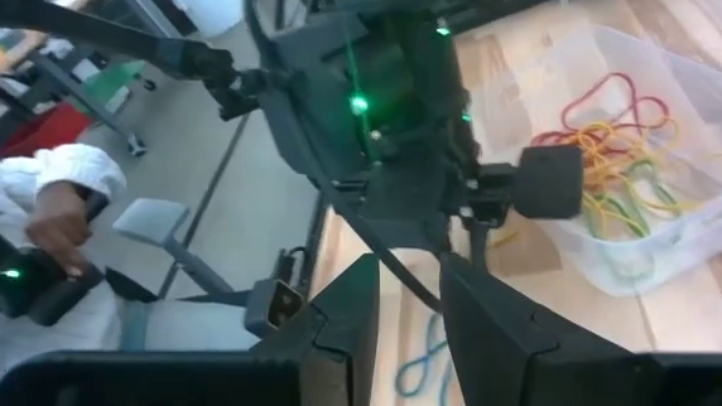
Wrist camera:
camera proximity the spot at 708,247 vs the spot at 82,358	The spot at 82,358
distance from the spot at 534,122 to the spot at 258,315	32 cm
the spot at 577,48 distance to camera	45 cm
